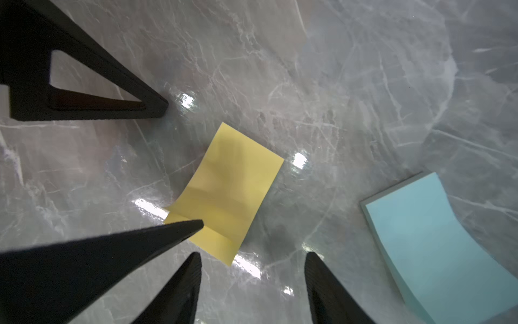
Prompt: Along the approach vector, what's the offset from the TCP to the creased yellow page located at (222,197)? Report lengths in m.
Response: ~0.041 m

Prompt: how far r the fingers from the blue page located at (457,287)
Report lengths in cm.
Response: ~12.4 cm

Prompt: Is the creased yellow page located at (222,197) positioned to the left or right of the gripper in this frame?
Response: left

